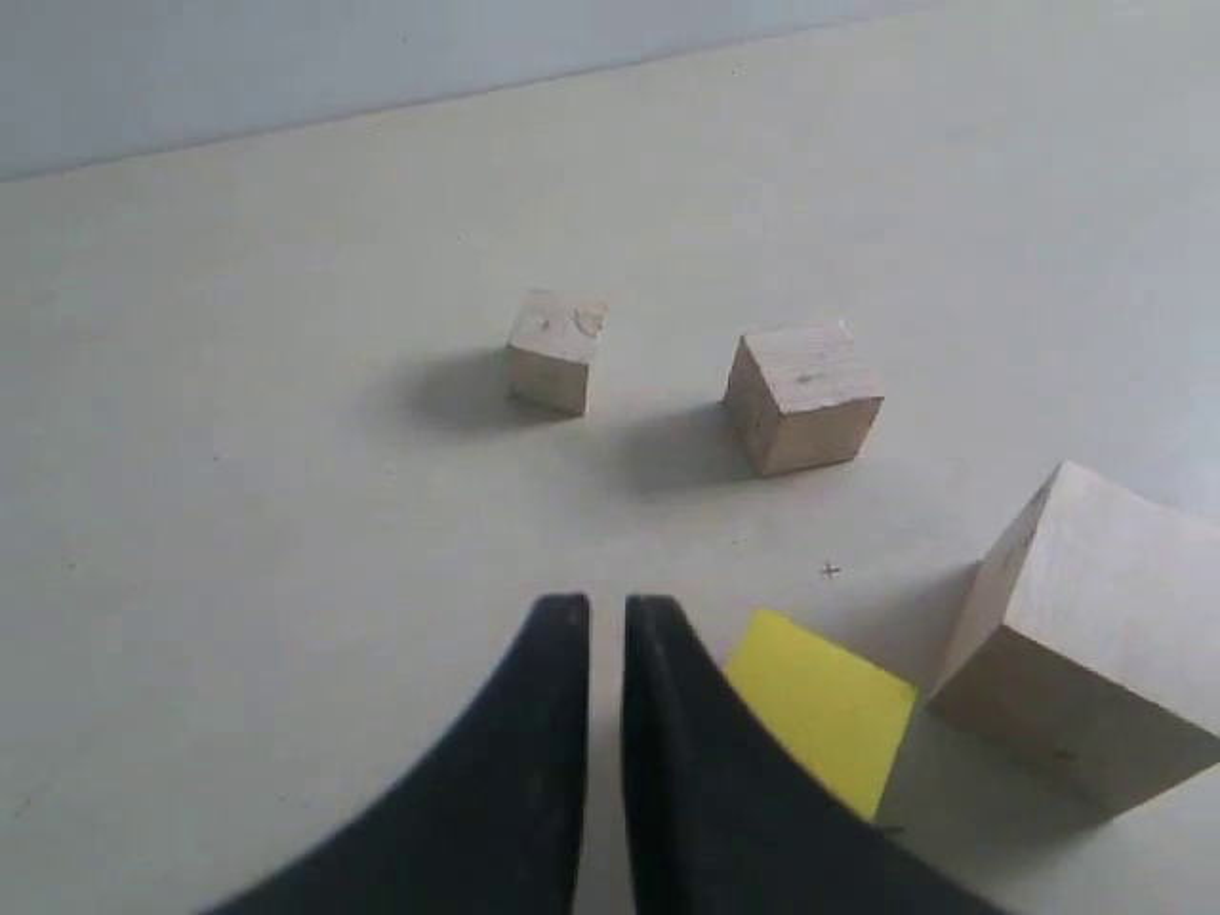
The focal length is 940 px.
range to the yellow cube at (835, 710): 30.6 cm
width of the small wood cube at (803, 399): 7.3 cm
